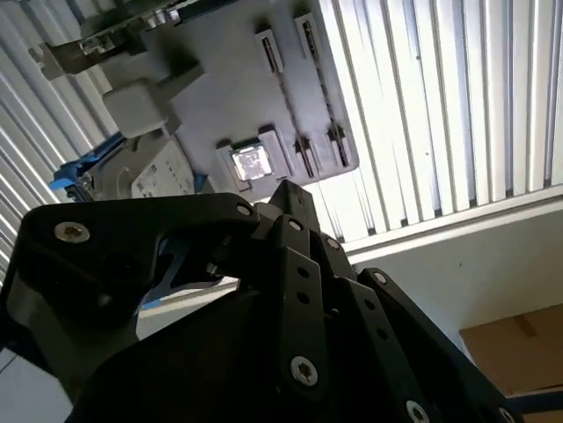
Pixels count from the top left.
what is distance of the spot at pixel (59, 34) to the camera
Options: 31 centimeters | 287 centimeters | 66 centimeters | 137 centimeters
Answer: 31 centimeters
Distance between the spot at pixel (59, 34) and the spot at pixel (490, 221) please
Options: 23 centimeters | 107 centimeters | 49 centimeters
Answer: 49 centimeters
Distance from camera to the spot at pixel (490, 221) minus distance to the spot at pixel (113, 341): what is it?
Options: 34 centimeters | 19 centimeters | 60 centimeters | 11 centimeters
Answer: 34 centimeters
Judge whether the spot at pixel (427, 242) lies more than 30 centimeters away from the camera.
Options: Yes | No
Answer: Yes
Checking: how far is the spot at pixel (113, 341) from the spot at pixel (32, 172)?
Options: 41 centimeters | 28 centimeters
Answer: 41 centimeters
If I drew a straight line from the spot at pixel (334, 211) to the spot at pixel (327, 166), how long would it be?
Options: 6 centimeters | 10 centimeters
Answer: 6 centimeters
